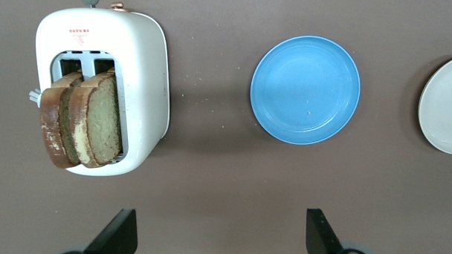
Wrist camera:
From the jaws, how far left or right is the toaster? Roughly is fine. Reply in plain English.
Best guess: 0.17 metres to the left.
From the jaws, how far left or right is the blue plate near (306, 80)? Roughly is fine. Reply in plain English.
Best guess: 0.13 metres to the right.
From the jaws, how far left or right is the toast slice near (55, 98)? Roughly is fine. Reply in plain English.
Best guess: 0.19 metres to the left.
How far must the jaws travel forward to reach the level of the toaster? Roughly is fine. Reply in plain English.
0.19 metres in the pointing direction.
The blue plate: still ahead of the fingertips after they advance 0.2 metres in the direction they face?
yes
